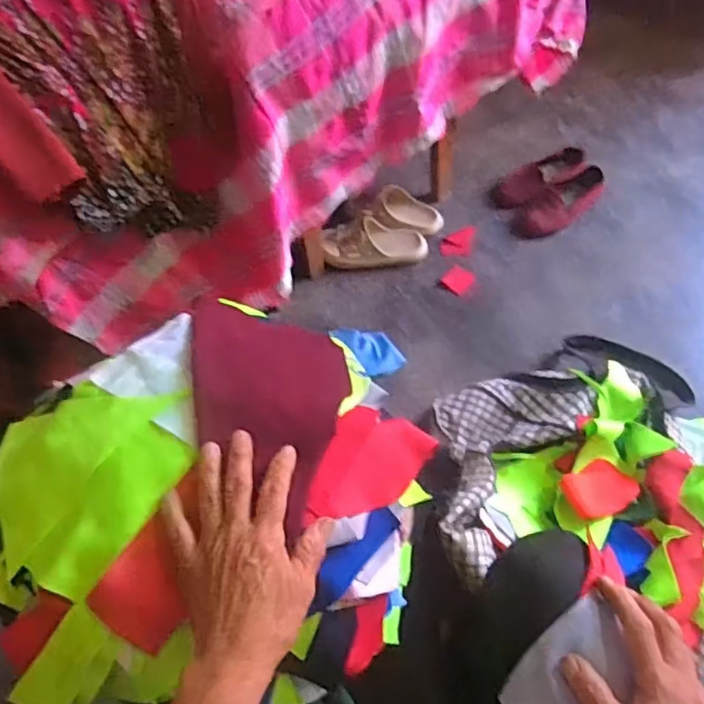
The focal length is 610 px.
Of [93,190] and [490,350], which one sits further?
[490,350]

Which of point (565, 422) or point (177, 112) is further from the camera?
point (565, 422)

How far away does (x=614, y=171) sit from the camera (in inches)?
55.91

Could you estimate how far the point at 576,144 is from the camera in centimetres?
146.5

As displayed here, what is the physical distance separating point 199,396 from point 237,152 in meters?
0.435

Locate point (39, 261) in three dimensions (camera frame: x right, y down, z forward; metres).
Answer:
(-0.400, -0.116, 0.781)

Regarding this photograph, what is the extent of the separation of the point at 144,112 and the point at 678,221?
114.8 centimetres

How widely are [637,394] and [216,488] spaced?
0.816 metres

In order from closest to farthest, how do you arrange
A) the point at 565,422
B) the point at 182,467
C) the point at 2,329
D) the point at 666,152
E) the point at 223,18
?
the point at 182,467
the point at 223,18
the point at 565,422
the point at 2,329
the point at 666,152

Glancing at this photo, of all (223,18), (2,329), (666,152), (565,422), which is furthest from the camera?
(666,152)

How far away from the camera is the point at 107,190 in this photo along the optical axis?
2.508ft

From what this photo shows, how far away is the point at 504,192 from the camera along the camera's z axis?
139.2 cm

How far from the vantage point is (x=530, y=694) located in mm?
448

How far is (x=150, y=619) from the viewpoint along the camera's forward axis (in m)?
0.439

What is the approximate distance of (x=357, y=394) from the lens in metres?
0.531

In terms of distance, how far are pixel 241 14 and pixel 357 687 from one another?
896 mm

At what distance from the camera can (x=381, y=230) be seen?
1260 mm

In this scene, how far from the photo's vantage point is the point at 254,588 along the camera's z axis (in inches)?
15.64

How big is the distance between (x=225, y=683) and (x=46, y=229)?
0.614 meters

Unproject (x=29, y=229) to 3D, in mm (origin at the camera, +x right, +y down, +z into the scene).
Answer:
(-397, -151, 750)

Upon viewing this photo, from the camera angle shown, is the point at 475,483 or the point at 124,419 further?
the point at 475,483

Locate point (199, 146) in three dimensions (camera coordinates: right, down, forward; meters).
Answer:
(-0.202, -0.273, 0.811)

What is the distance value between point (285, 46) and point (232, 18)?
0.069 meters
